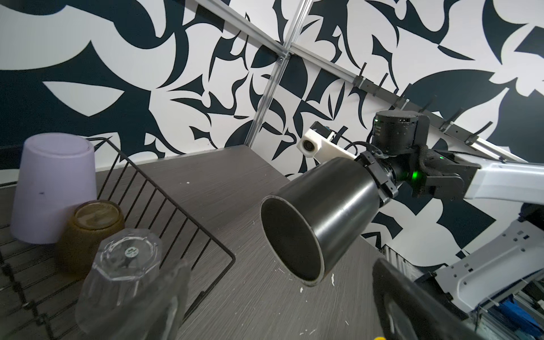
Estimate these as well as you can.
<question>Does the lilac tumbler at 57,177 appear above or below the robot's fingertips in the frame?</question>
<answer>The lilac tumbler at 57,177 appears above the robot's fingertips in the frame.</answer>
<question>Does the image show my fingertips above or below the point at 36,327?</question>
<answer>The fingertips appear above the point at 36,327 in the image.</answer>
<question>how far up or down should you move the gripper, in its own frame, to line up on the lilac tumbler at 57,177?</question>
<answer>Move 1.4 inches down.</answer>
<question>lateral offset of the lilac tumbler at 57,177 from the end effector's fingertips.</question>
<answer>About 10.9 inches to the left.</answer>
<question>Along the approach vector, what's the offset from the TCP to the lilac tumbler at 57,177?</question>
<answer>5.7 inches along the approach axis.</answer>
